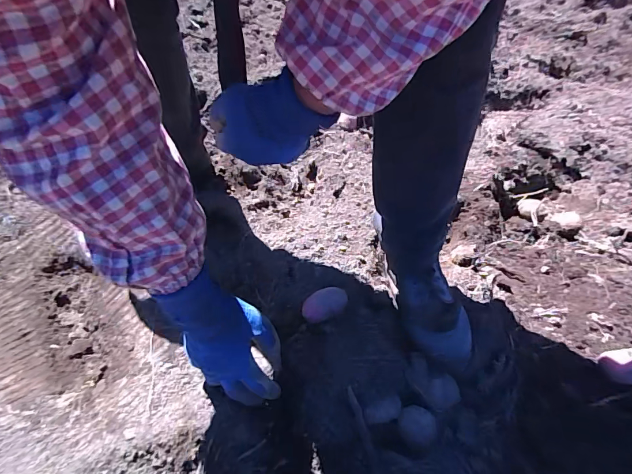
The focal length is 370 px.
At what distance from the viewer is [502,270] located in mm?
685

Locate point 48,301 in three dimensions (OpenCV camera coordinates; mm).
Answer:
(-449, 110, 613)

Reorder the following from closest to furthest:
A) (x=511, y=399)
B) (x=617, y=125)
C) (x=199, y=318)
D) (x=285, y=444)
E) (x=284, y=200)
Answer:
(x=199, y=318), (x=285, y=444), (x=511, y=399), (x=284, y=200), (x=617, y=125)

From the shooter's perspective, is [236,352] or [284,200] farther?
[284,200]

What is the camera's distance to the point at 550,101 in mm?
1163

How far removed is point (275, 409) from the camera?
17.99 inches

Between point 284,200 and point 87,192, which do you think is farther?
point 284,200

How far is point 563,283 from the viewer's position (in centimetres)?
66.6

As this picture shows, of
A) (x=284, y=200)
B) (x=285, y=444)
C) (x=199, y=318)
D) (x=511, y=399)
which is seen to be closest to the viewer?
(x=199, y=318)

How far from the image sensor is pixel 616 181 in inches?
36.63

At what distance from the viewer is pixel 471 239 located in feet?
2.352

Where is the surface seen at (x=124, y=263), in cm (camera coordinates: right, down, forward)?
(-16.2, 2.3, 31.2)

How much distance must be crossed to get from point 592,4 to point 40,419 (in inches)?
103.18

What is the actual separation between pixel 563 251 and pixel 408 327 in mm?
379

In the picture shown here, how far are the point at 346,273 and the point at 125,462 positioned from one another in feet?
1.281

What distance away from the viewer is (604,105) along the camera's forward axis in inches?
42.69

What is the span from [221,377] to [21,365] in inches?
12.70

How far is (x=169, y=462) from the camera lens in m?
0.407

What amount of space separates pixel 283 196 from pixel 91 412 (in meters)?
0.549

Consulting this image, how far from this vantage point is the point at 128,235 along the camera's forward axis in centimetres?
28.4

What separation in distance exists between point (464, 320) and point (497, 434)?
0.157 meters

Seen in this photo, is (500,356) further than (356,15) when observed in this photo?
Yes

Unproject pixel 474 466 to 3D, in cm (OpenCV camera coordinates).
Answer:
(18.5, 26.9, 42.8)
